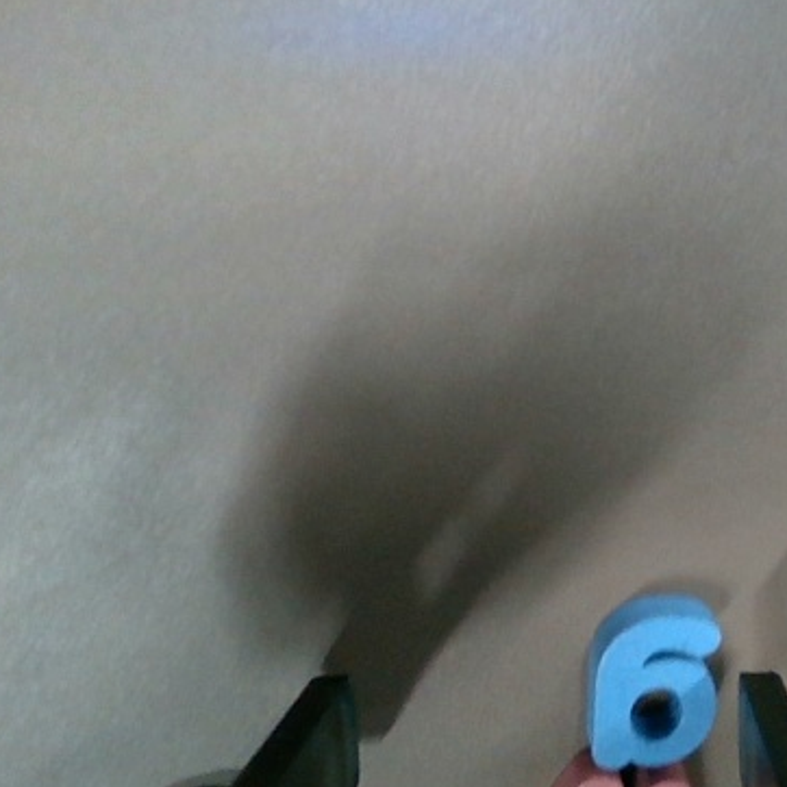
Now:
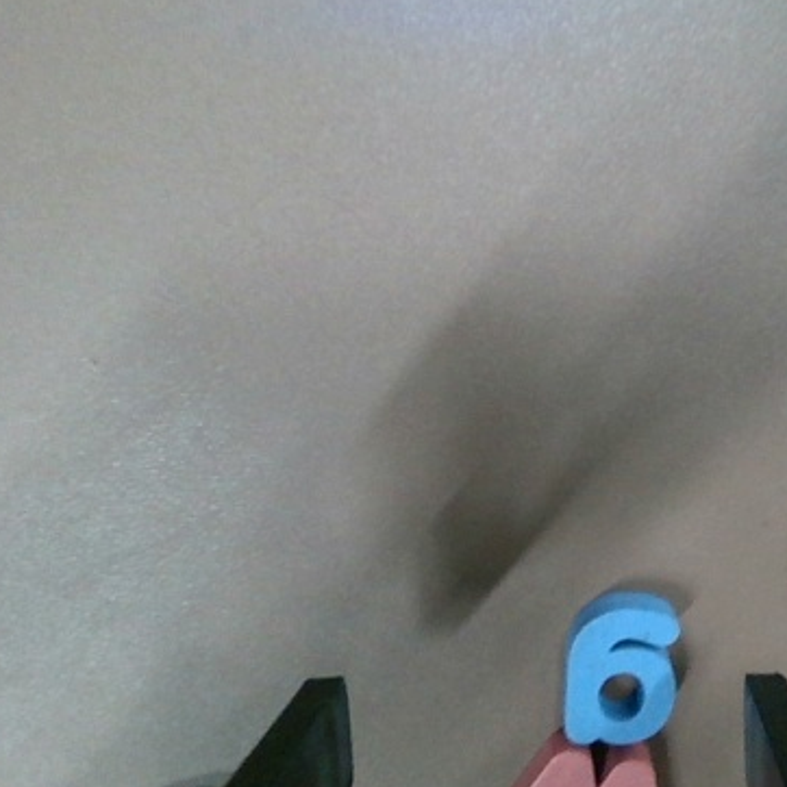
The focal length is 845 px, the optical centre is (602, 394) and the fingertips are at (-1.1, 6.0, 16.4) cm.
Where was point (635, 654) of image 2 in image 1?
[671, 667]
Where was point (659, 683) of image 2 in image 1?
[698, 697]
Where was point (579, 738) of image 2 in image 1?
[608, 761]
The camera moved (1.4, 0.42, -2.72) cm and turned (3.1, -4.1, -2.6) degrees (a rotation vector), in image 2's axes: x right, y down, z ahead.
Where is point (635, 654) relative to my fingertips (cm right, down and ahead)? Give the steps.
In image 1: (671, 667)
Lens distortion: small
With the camera's turn undone = (671, 667) rotated by (-3.1, 4.1, 2.6) degrees = (720, 725)
Shift in x = 720 − 635 = 85 px
Pixels from centre = 720 − 602 = 118 px
Depth = (focal length × move right − pixels from centre × move ahead) / shift = (845 × 1.4 − 118 × (-2.72)) / 85 = (1183 − (-320.96)) / 85 = 1503.96 / 85 = 17.7 cm
Right of the camera = (x − centre x) × depth / focal length = (635 − 602) × 17.7 / 845 = 0.7 cm
Down from the camera = (y − centre y) × depth / focal length = (654 − 394) × 17.7 / 845 = 5.4 cm
From the fingertips = (right, down, depth) − fingertips = (0.7, 5.4, 17.7) − (-1.1, 6.0, 16.4) = (1.8, -0.6, 1.3) cm
Would closing now pinch that exact spot? maybe
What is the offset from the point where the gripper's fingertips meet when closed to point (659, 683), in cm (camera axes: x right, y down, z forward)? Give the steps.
In image 1: (698, 697)
Lens distortion: small
With the camera's turn undone = (698, 697) rotated by (-3.1, 4.1, 2.6) degrees = (747, 759)
Shift in x = 747 − 659 = 88 px
Pixels from centre = 747 − 602 = 145 px
Depth = (focal length × move right − pixels from centre × move ahead) / shift = (845 × 1.4 − 145 × (-2.72)) / 88 = (1183 − (-394.4)) / 88 = 1577.4 / 88 = 17.9 cm
Right of the camera = (x − centre x) × depth / focal length = (659 − 602) × 17.9 / 845 = 1.2 cm
Down from the camera = (y − centre y) × depth / focal length = (683 − 394) × 17.9 / 845 = 6.1 cm
From the fingertips = (right, down, depth) − fingertips = (1.2, 6.1, 17.9) − (-1.1, 6.0, 16.4) = (2.3, 0.1, 1.5) cm
Would closing now pinch that exact spot? maybe
